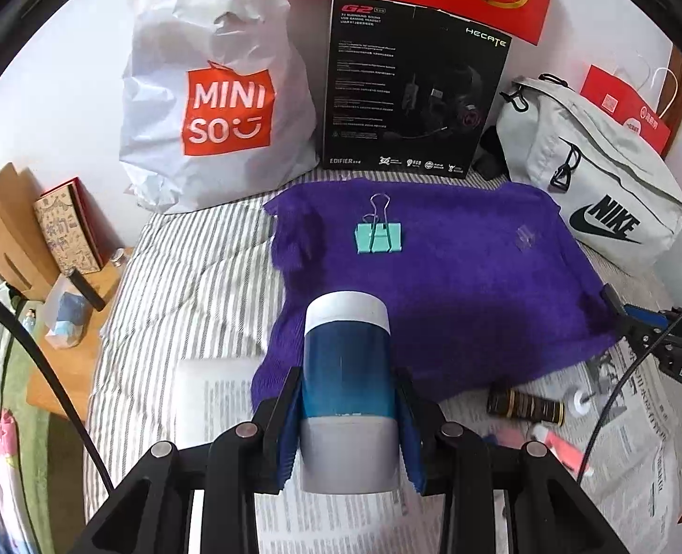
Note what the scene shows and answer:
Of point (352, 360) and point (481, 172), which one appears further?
point (481, 172)

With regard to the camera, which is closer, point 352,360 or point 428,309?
point 352,360

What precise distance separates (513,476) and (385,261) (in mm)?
220

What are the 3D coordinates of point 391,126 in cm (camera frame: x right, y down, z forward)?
(6.0, -18.7, 31.9)

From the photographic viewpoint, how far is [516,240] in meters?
0.296

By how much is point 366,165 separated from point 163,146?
0.251 m

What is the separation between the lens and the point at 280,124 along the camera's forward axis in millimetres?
247

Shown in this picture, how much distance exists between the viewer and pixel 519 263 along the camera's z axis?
27.7 centimetres

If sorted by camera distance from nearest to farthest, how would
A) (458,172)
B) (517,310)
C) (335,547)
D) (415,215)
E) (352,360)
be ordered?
(352,360), (335,547), (517,310), (415,215), (458,172)

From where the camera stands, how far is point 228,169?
0.872ft

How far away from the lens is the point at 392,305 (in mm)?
234

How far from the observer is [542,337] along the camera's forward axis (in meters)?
0.220

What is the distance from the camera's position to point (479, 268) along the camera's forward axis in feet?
0.877

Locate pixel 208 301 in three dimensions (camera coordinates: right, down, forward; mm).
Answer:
(-117, 20, 235)

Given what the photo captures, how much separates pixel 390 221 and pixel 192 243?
0.691 ft

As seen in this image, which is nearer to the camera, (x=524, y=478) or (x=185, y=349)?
(x=524, y=478)

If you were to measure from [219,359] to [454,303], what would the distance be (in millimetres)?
200

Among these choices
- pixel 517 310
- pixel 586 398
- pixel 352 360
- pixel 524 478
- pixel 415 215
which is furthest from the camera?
pixel 415 215

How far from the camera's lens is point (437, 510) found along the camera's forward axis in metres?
0.137

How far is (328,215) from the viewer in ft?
0.936

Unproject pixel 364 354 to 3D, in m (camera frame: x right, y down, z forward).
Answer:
(0.008, 0.027, 0.097)

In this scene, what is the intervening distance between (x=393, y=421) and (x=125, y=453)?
8.27 inches

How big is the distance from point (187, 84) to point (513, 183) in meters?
0.399
